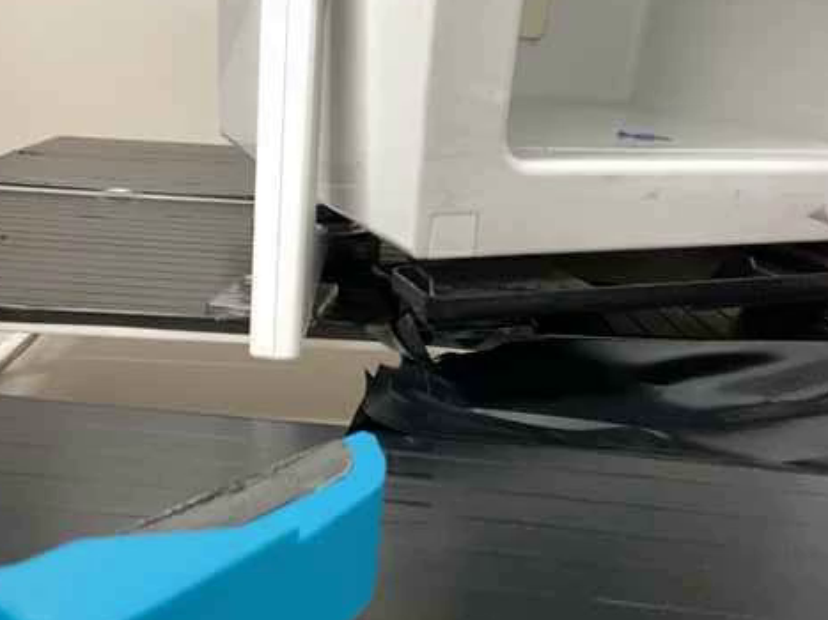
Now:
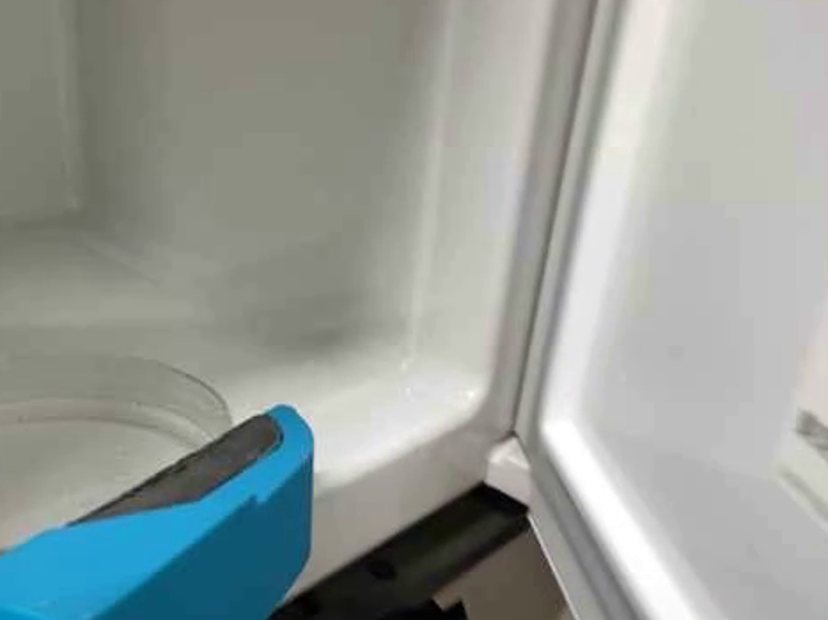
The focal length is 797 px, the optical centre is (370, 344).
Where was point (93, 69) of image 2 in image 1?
[655, 3]
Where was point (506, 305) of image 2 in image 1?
out of view
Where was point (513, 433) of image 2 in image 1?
out of view
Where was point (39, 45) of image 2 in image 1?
out of view
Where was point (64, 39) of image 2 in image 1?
out of view
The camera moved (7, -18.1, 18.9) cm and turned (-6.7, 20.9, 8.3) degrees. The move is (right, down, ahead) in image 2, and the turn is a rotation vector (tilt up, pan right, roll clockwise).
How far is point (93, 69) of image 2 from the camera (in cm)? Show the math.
Same point in image 1: (655, 3)
Lens distortion: small
Corrected for the turn = (655, 3) rotated by (6.7, -20.9, -8.3) degrees = (303, -111)
Parallax in x = 303 - 93 = 210 px
Pixels from centre = 303 - 370 = -67 px
Depth = (focal length · move right - pixels from centre · move ahead) / parallax = (797 · 7 - (-67) · 18.9) / 210 = (5579 - (-1266.3)) / 210 = 6845.3 / 210 = 32.6 cm
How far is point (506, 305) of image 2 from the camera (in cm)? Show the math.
Same point in image 1: out of view, so can't triangulate
Depth ≈ 24.5 cm
